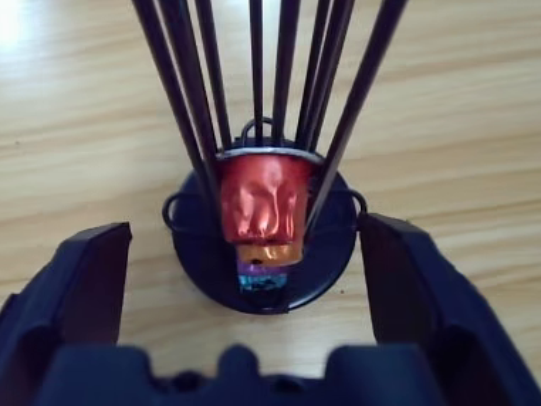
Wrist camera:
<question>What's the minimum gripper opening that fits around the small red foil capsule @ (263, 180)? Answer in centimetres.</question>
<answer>2.7 cm</answer>
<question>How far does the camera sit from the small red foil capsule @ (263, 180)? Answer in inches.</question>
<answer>4.9 in</answer>
